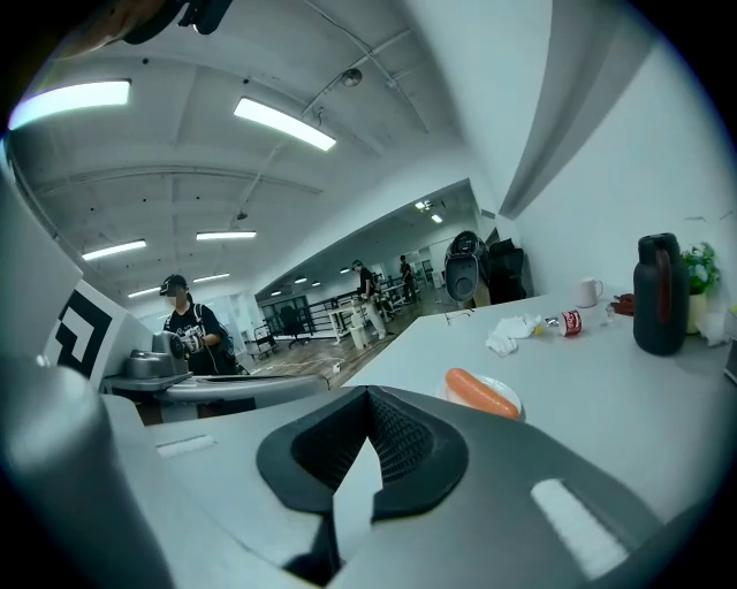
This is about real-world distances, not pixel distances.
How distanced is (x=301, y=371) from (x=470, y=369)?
9.262 feet

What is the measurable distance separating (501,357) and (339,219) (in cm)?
352.6

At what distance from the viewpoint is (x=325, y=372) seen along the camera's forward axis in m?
2.376

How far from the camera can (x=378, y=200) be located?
9.082ft

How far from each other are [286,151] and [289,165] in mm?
314

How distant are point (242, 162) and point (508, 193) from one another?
333.3 cm

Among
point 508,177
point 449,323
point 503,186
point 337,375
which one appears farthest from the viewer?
point 337,375

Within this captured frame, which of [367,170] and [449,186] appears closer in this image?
[449,186]

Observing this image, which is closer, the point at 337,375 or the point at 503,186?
the point at 503,186

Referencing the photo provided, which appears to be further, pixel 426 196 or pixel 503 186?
pixel 426 196

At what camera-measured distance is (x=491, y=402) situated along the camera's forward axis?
202 mm

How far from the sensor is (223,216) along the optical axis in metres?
2.973

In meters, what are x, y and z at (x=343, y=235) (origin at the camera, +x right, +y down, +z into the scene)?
(-0.487, -1.255, 3.300)

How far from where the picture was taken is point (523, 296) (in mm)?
1393

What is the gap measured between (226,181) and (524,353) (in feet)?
12.963

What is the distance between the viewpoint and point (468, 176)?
1.944 m

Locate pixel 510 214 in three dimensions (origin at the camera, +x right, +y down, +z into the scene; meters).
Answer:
(1.718, -1.019, 1.634)

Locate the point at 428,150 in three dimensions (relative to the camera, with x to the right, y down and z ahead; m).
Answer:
(0.933, -2.294, 2.119)

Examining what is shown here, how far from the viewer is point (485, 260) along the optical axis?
1388mm

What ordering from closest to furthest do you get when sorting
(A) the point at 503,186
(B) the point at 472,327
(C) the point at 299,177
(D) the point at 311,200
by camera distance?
(B) the point at 472,327
(A) the point at 503,186
(C) the point at 299,177
(D) the point at 311,200

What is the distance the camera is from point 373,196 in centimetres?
279.7

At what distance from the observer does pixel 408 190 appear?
8.044 ft

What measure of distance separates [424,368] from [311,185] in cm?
380.0
